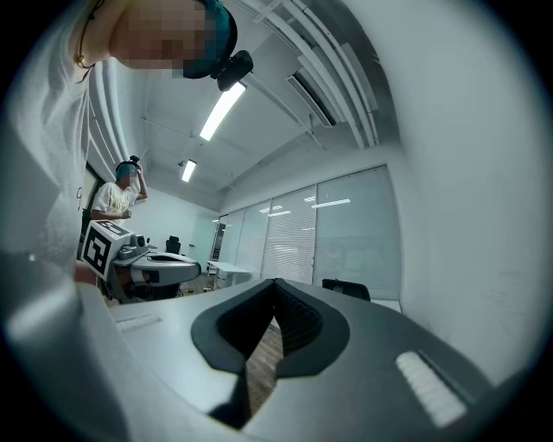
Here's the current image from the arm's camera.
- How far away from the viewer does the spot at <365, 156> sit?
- 173 cm.
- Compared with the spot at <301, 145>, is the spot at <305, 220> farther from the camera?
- No.
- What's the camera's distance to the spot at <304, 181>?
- 252 cm.
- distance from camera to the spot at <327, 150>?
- 229 cm.
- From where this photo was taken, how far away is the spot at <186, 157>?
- 334 cm.
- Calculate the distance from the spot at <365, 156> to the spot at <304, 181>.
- 118 cm.
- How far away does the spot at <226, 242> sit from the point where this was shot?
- 433 cm.
